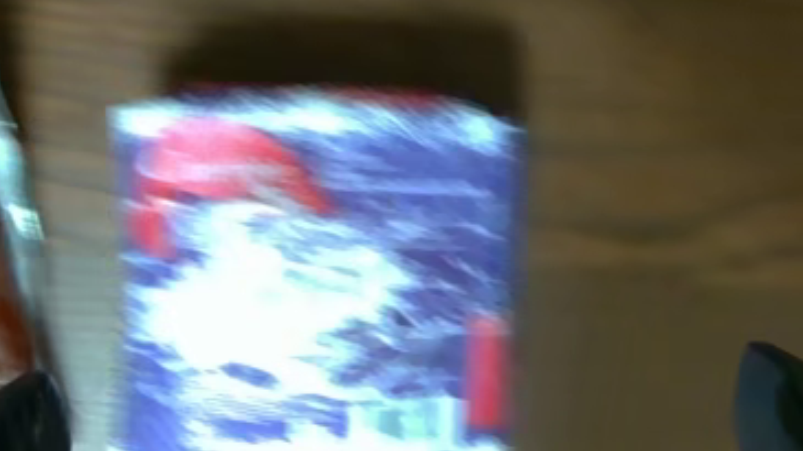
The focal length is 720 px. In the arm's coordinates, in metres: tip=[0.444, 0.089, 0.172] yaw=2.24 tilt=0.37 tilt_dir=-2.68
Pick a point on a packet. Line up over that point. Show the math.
Packet: at (322, 203)
Spot straight below the gripper: (349, 249)
Error right in the image ≈ -0.008 m
Error up in the image ≈ 0.014 m
Image right, in the arm's axes = (cos(yaw), sin(yaw)) = (cos(2.24), sin(2.24)) = (-0.620, 0.784)
Image up, in the arm's axes = (-sin(yaw), cos(yaw)) = (-0.784, -0.620)
Move = error right * image right + error up * image up = -0.008 * (-0.620, 0.784) + 0.014 * (-0.784, -0.620) = (-0.006, -0.015) m
Goal = tip + move = (0.444, 0.089) + (-0.006, -0.015) = (0.438, 0.074) m
Distance to move = sqrt((-0.006)^2 + (-0.015)^2) = 0.016 m
Lined up before moving (within 0.02 m)? 0.016 < 0.02, so yes
